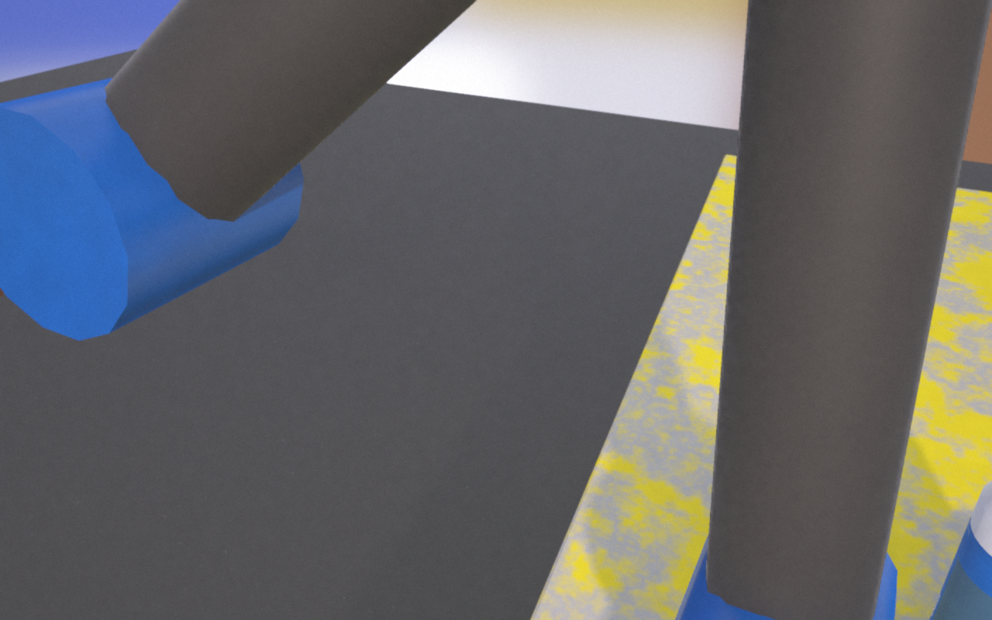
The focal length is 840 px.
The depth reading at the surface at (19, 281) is 0.265 m.
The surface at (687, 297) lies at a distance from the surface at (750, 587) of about 0.521 m.
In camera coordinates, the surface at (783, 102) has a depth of 0.206 m.
